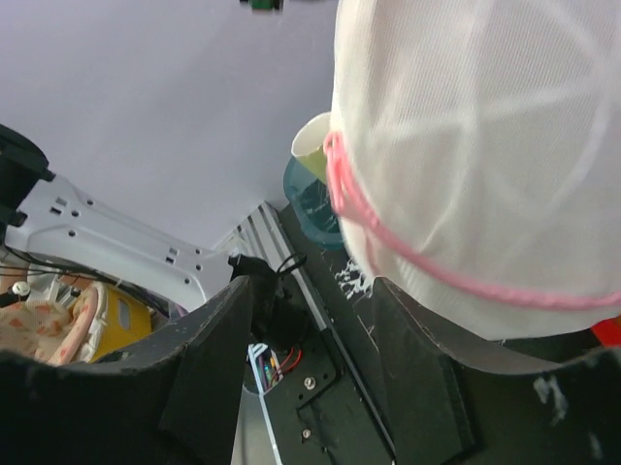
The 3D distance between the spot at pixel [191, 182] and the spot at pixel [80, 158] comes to 0.176 metres.
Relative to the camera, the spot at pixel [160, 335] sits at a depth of 0.090 metres.
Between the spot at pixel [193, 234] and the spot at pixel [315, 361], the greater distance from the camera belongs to the spot at pixel [193, 234].
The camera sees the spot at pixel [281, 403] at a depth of 0.468 metres.
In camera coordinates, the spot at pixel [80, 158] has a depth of 0.599 metres.
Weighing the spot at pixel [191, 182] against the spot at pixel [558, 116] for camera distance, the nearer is the spot at pixel [558, 116].
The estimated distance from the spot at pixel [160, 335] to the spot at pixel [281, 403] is 0.420 metres.
